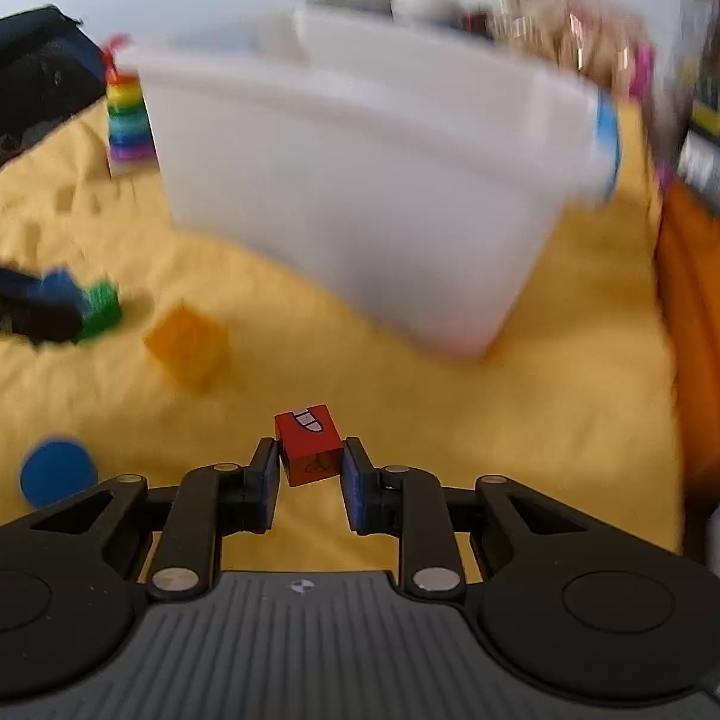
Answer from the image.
(1) Could you tell me the width of the red cube seen at (309,443)? Measure in centimeters.
Solution: The estimated width of the red cube seen at (309,443) is 1.8 cm.
